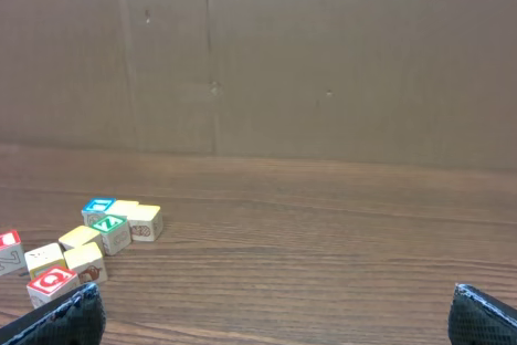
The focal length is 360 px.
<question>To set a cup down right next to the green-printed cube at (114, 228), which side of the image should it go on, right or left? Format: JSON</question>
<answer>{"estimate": "left"}</answer>
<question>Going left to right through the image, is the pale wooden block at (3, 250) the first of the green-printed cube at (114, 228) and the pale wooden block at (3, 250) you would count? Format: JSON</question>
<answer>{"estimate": "yes"}</answer>
